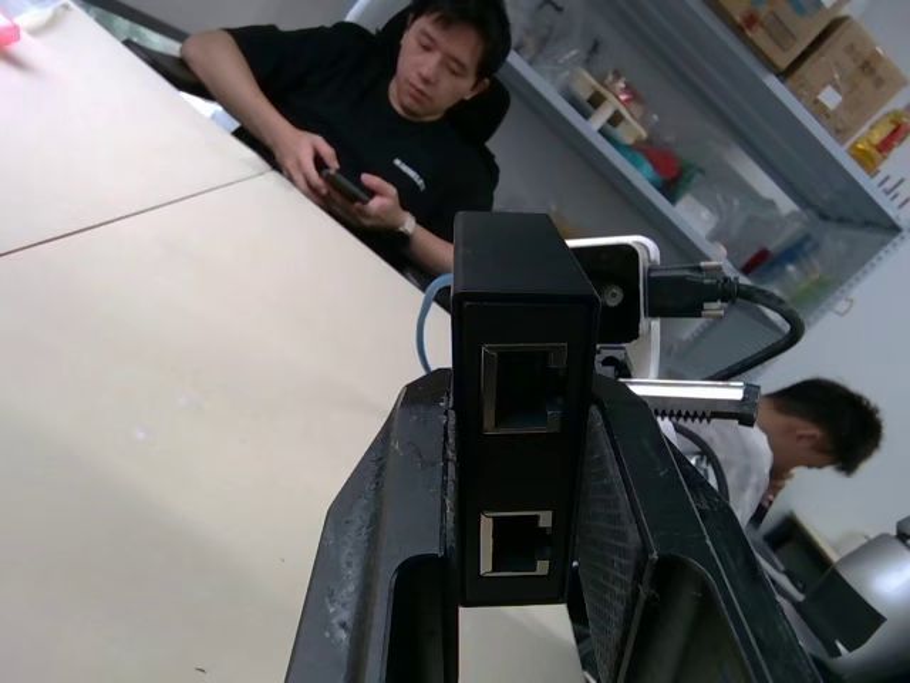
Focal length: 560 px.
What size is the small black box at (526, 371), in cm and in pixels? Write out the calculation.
True span ≈ 7.0 cm
Edges: (526, 215), (526, 602)
Span in the image = 602 - 215 = 387 px
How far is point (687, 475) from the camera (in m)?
0.069
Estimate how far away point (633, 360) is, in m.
0.191
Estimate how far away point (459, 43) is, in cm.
94.4
